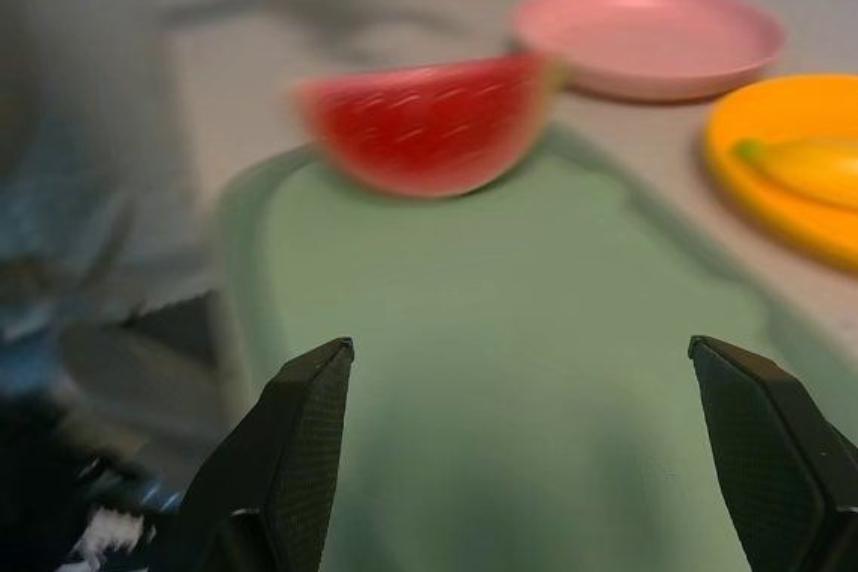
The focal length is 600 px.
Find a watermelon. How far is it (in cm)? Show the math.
Location: (427, 130)
Edges: (319, 146), (545, 118)
Size in pixels = √((545 − 319)² + (146 − 118)²) = 228 px
Real size ≈ 11.1 cm
Distance from the camera = focal length × real size / size in pixels = 600 × 11.1 / 228 = 29.2 cm
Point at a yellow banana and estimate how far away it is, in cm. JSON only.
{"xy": [846, 172], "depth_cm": 27.2}
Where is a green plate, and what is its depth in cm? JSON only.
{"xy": [528, 465], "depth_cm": 19.9}
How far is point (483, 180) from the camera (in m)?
0.296
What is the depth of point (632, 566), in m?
0.175
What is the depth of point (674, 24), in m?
0.451
